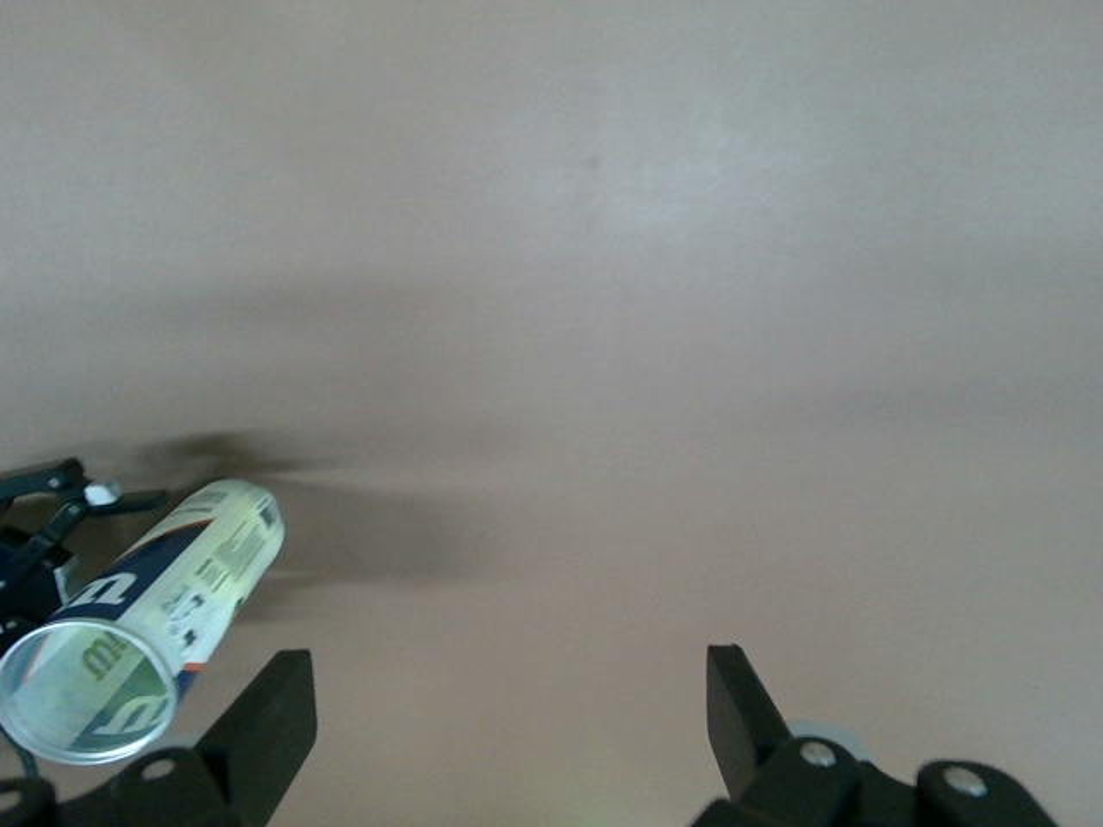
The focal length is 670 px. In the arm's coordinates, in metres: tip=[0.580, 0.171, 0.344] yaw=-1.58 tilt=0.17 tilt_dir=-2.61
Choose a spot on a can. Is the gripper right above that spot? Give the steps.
Can: at (145, 621)
Going straight down, the gripper lands at: (495, 377)
Error right in the picture ≈ -0.174 m
Error up in the picture ≈ -0.076 m
Picture right, in the arm's axes = (cos(yaw), sin(yaw)) = (cos(-1.58), sin(-1.58)) = (-0.009, -1.000)
Picture up, in the arm's axes = (-sin(yaw), cos(yaw)) = (1.000, -0.009)
Move = error right * picture right + error up * picture up = -0.174 * (-0.009, -1.000) + (-0.076) * (1.000, -0.009) = (-0.074, 0.175) m
Goal = tip + move = (0.580, 0.171) + (-0.074, 0.175) = (0.506, 0.346) m
Length of the move = sqrt((-0.074)^2 + 0.175^2) = 0.190 m
Lined up (within 0.02 m)? 0.190 >= 0.02, so no
